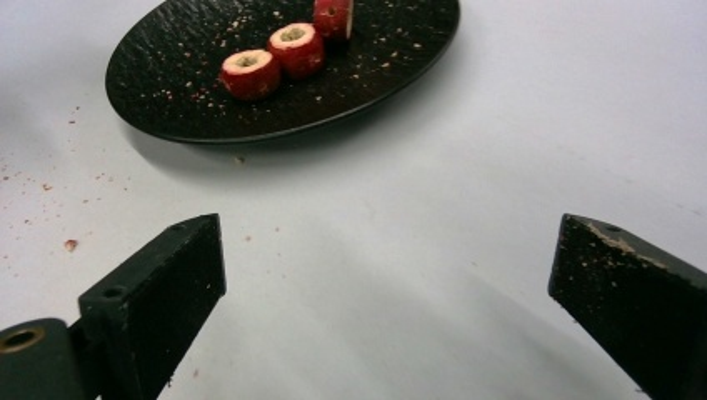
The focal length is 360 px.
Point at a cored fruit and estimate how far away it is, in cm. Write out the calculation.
Pixel: (250, 72)
Edge pixels: (220, 75), (280, 75)
Size in the image = 280 - 220 = 60 px
Actual size ~ 2.9 cm
Depth = focal length * actual size / size in the image = 360 * 2.9 / 60 = 17.4 cm
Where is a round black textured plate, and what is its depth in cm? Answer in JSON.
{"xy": [167, 95], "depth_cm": 19.6}
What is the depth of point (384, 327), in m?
0.122
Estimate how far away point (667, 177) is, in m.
0.141
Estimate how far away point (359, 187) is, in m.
0.160
